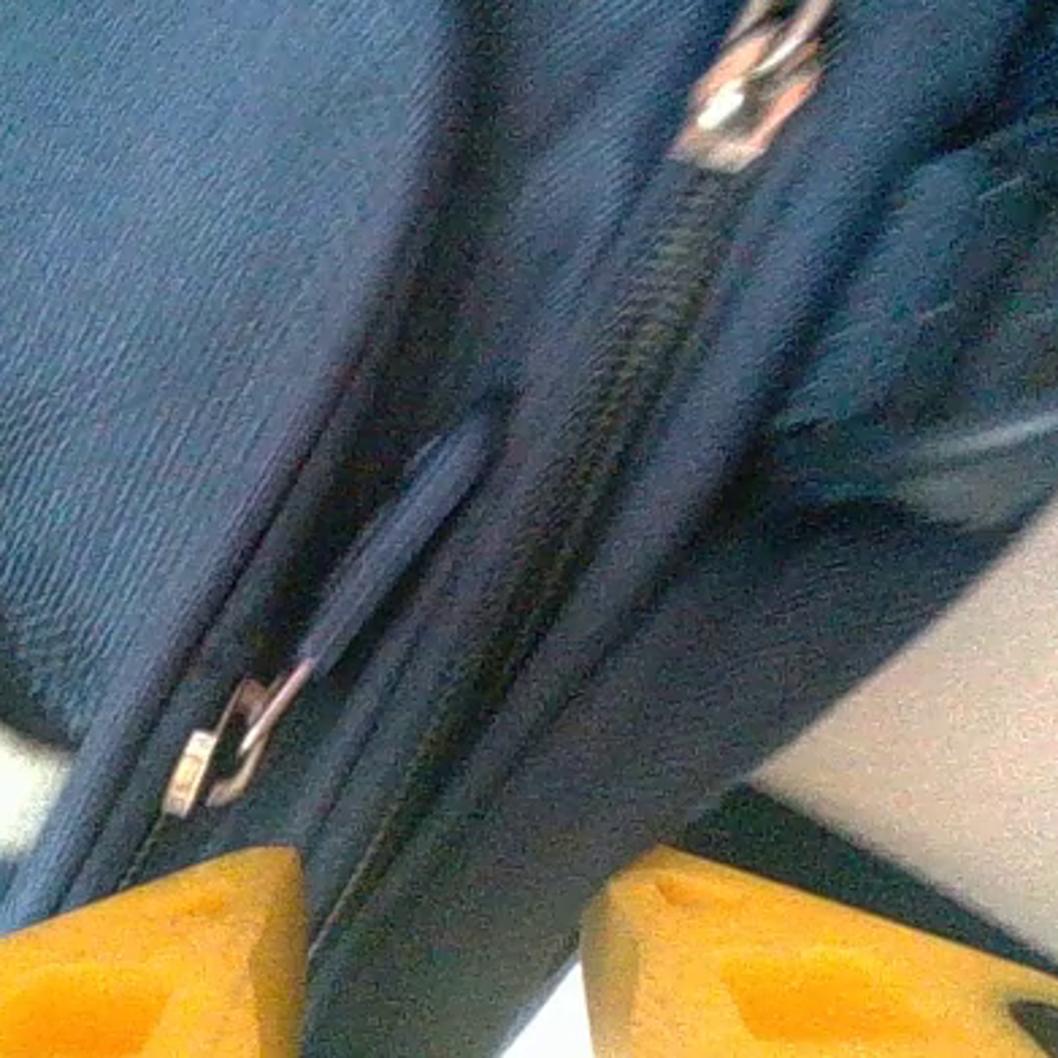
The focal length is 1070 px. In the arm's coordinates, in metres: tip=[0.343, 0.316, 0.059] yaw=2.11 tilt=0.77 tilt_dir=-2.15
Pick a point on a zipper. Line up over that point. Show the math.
Zipper: pixel (450, 466)
Where the gripper would land: (440, 900)
Gap right in the image ≈ 0.005 m
Gap up in the image ≈ 0.037 m
Image right, in the arm's axes = (cos(yaw), sin(yaw)) = (cos(2.11), sin(2.11)) = (-0.513, 0.858)
Image up, in the arm's axes = (-sin(yaw), cos(yaw)) = (-0.858, -0.513)
Move = gap right * image right + gap up * image up = 0.005 * (-0.513, 0.858) + 0.037 * (-0.858, -0.513) = (-0.034, -0.015) m
Goal = tip + move = (0.343, 0.316) + (-0.034, -0.015) = (0.309, 0.301) m
Length of the move = sqrt((-0.034)^2 + (-0.015)^2) = 0.037 m
Already lined up (within 0.02 m)? 0.037 >= 0.02, so no
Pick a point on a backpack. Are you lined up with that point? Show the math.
Backpack: pixel (220, 347)
Where the gripper would land: (440, 900)
Gap right in the image ≈ -0.016 m
Gap up in the image ≈ 0.051 m
Image right, in the arm's axes = (cos(yaw), sin(yaw)) = (cos(2.11), sin(2.11)) = (-0.513, 0.858)
Image up, in the arm's axes = (-sin(yaw), cos(yaw)) = (-0.858, -0.513)
Move = gap right * image right + gap up * image up = -0.016 * (-0.513, 0.858) + 0.051 * (-0.858, -0.513) = (-0.036, -0.040) m
Goal = tip + move = (0.343, 0.316) + (-0.036, -0.040) = (0.307, 0.276) m
Length of the move = sqrt((-0.036)^2 + (-0.040)^2) = 0.054 m
Lined up (within 0.02 m)? 0.054 >= 0.02, so no
